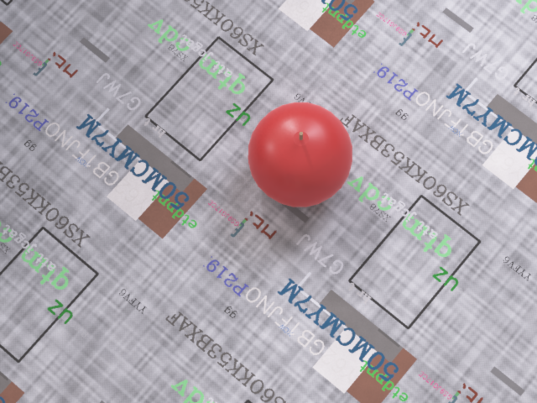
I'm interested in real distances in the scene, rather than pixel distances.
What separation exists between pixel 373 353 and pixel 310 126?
0.528ft

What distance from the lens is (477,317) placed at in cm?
93.7

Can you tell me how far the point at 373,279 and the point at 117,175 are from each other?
0.641ft

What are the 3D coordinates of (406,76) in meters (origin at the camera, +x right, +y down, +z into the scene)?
(0.100, -0.090, 0.989)

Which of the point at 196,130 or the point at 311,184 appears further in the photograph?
the point at 196,130

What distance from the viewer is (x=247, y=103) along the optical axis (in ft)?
3.23

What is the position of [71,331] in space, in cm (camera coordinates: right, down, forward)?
(-13.5, 8.9, 93.7)

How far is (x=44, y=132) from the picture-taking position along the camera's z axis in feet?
3.21

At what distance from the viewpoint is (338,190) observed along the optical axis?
934 millimetres

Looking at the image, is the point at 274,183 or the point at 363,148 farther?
the point at 363,148

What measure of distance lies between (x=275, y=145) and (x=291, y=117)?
0.073 feet

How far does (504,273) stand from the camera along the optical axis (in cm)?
94.6

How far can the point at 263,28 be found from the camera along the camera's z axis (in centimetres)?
100.1

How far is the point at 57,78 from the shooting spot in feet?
3.25

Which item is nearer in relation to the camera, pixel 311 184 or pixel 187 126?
pixel 311 184

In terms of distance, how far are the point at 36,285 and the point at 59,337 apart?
0.04 metres

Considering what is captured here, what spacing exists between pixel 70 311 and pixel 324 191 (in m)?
0.20

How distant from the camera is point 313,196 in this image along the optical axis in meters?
0.92

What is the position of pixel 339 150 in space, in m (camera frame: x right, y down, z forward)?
(0.047, -0.034, 0.913)

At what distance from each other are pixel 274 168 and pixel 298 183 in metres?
0.02

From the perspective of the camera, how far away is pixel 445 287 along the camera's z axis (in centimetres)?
94.3
